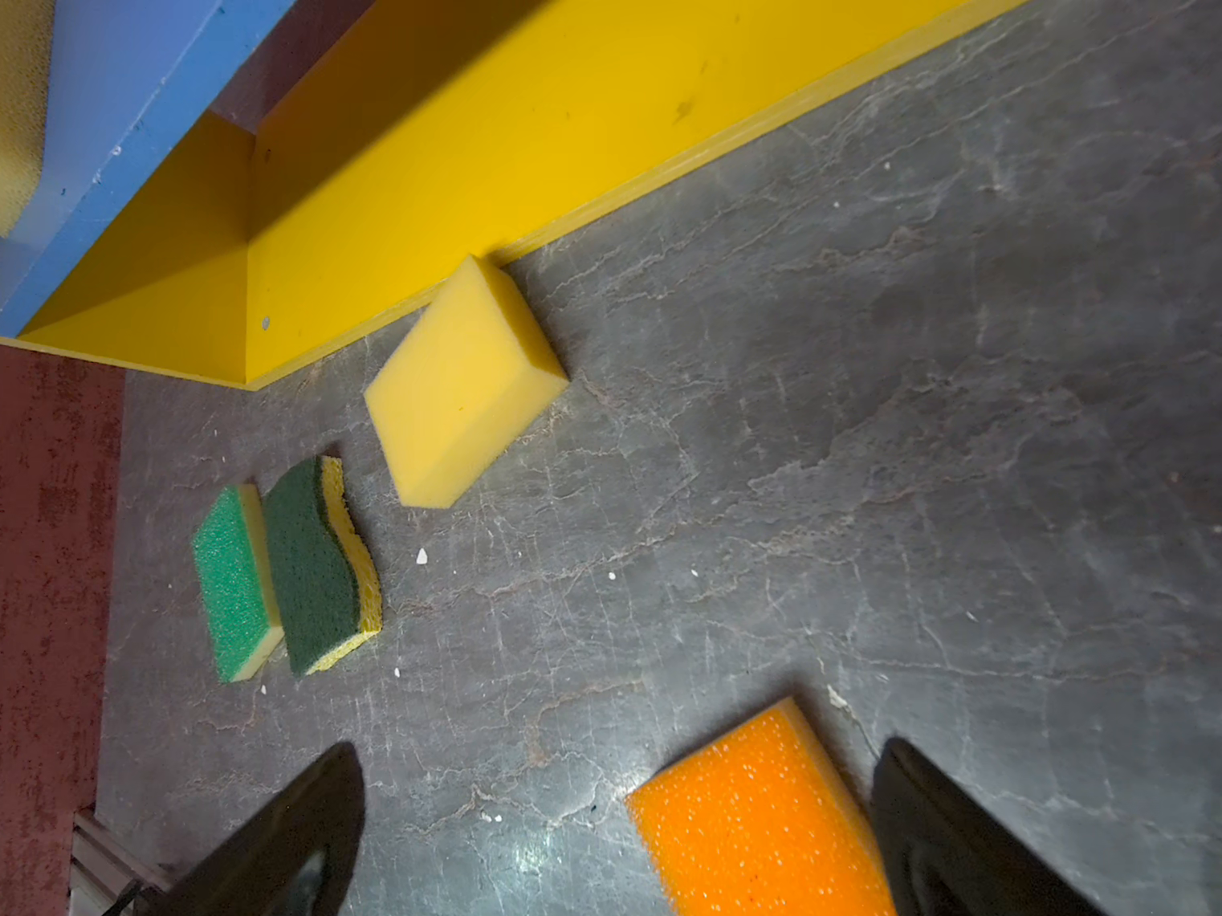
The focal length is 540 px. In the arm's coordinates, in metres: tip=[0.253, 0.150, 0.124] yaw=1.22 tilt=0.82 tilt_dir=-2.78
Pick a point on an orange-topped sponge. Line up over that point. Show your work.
Orange-topped sponge: pixel (756, 831)
Where the gripper would land: (801, 666)
Gap right in the picture ≈ -0.010 m
Gap up in the picture ≈ -0.045 m
Picture right, in the arm's axes = (cos(yaw), sin(yaw)) = (cos(1.22), sin(1.22)) = (0.344, 0.939)
Picture up, in the arm's axes = (-sin(yaw), cos(yaw)) = (-0.939, 0.344)
Move = gap right × picture right + gap up × picture up = -0.010 × (0.344, 0.939) + (-0.045) × (-0.939, 0.344) = (0.039, -0.025) m
Goal = tip + move = (0.253, 0.150) + (0.039, -0.025) = (0.292, 0.125) m
Distance to move = √(0.039² + (-0.025)²) = 0.046 m
Lined up before the move (within 0.02 m)? 0.046 ≥ 0.02, so no
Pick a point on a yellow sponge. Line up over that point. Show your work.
Yellow sponge: pixel (472, 376)
Where the gripper would land: (801, 666)
Gap right in the picture ≈ -0.131 m
Gap up in the picture ≈ 0.108 m
Picture right, in the arm's axes = (cos(yaw), sin(yaw)) = (cos(1.22), sin(1.22)) = (0.344, 0.939)
Picture up, in the arm's axes = (-sin(yaw), cos(yaw)) = (-0.939, 0.344)
Move = gap right × picture right + gap up × picture up = -0.131 × (0.344, 0.939) + 0.108 × (-0.939, 0.344) = (-0.146, -0.086) m
Goal = tip + move = (0.253, 0.150) + (-0.146, -0.086) = (0.107, 0.064) m
Distance to move = √((-0.146)² + (-0.086)²) = 0.169 m
Lined up before the move (within 0.02 m)? 0.169 ≥ 0.02, so no
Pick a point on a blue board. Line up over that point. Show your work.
Blue board: pixel (146, 58)
Where the gripper would land: (801, 666)
Gap right in the picture ≈ -0.156 m
Gap up in the picture ≈ 0.181 m
Picture right, in the arm's axes = (cos(yaw), sin(yaw)) = (cos(1.22), sin(1.22)) = (0.344, 0.939)
Picture up, in the arm's axes = (-sin(yaw), cos(yaw)) = (-0.939, 0.344)
Move = gap right × picture right + gap up × picture up = -0.156 × (0.344, 0.939) + 0.181 × (-0.939, 0.344) = (-0.224, -0.084) m
Goal = tip + move = (0.253, 0.150) + (-0.224, -0.084) = (0.029, 0.066) m
Distance to move = √((-0.224)² + (-0.084)²) = 0.239 m
Lined up before the move (within 0.02 m)? 0.239 ≥ 0.02, so no
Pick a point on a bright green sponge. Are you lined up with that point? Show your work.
Bright green sponge: pixel (231, 536)
Where the gripper would land: (801, 666)
Gap right in the picture ≈ -0.387 m
Gap up in the picture ≈ 0.042 m
Picture right, in the arm's axes = (cos(yaw), sin(yaw)) = (cos(1.22), sin(1.22)) = (0.344, 0.939)
Picture up, in the arm's axes = (-sin(yaw), cos(yaw)) = (-0.939, 0.344)
Move = gap right × picture right + gap up × picture up = -0.387 × (0.344, 0.939) + 0.042 × (-0.939, 0.344) = (-0.173, -0.349) m
Goal = tip + move = (0.253, 0.150) + (-0.173, -0.349) = (0.080, -0.199) m
Distance to move = √((-0.173)² + (-0.349)²) = 0.390 m
Lined up (within 0.02 m)? 0.390 ≥ 0.02, so no
